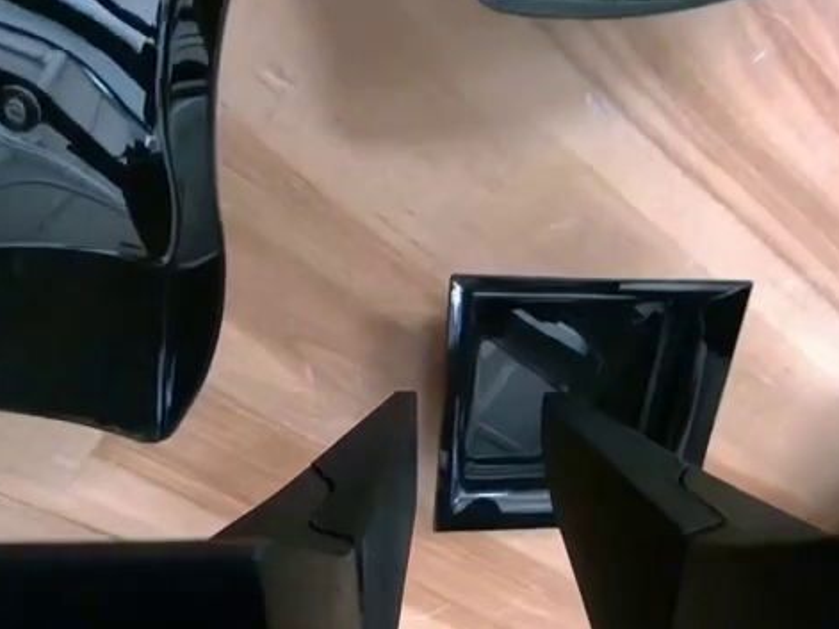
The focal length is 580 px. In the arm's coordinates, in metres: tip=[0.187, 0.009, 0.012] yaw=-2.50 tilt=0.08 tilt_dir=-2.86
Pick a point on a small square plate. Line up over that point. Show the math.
Small square plate: pixel (619, 378)
Spot straight below the gripper: (465, 356)
Gap right in the picture ~ 0.038 m
Gap up in the picture ~ -0.008 m
Picture right, in the arm's axes = (cos(yaw), sin(yaw)) = (cos(-2.50), sin(-2.50)) = (-0.801, -0.598)
Picture up, in the arm's axes = (-sin(yaw), cos(yaw)) = (0.598, -0.801)
Move = gap right * picture right + gap up * picture up = 0.038 * (-0.801, -0.598) + (-0.008) * (0.598, -0.801) = (-0.035, -0.016) m
Goal = tip + move = (0.187, 0.009) + (-0.035, -0.016) = (0.152, -0.007) m
Length of the move = sqrt((-0.035)**2 + (-0.016)**2) = 0.038 m
Lined up before moving (within 0.02 m)? 0.038 >= 0.02, so no
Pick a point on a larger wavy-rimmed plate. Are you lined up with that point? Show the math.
Larger wavy-rimmed plate: pixel (13, 205)
Spot straight below the gripper: (465, 356)
Gap right in the picture ~ -0.084 m
Gap up in the picture ~ 0.038 m
Picture right, in the arm's axes = (cos(yaw), sin(yaw)) = (cos(-2.50), sin(-2.50)) = (-0.801, -0.598)
Picture up, in the arm's axes = (-sin(yaw), cos(yaw)) = (0.598, -0.801)
Move = gap right * picture right + gap up * picture up = -0.084 * (-0.801, -0.598) + 0.038 * (0.598, -0.801) = (0.090, 0.020) m
Goal = tip + move = (0.187, 0.009) + (0.090, 0.020) = (0.277, 0.029) m
Length of the move = sqrt(0.090**2 + 0.020**2) = 0.092 m
Lined up (within 0.02 m)? 0.092 >= 0.02, so no
